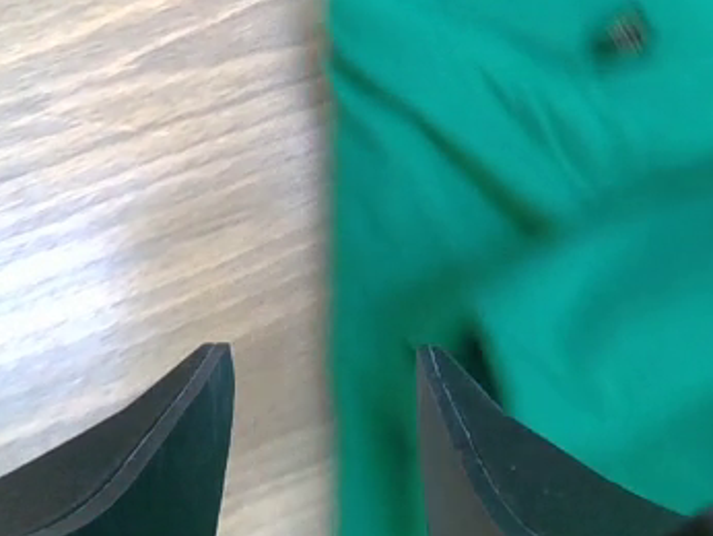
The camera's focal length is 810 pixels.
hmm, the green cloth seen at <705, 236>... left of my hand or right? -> Looks like right.
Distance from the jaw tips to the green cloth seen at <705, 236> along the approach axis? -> About 79 millimeters along the axis.
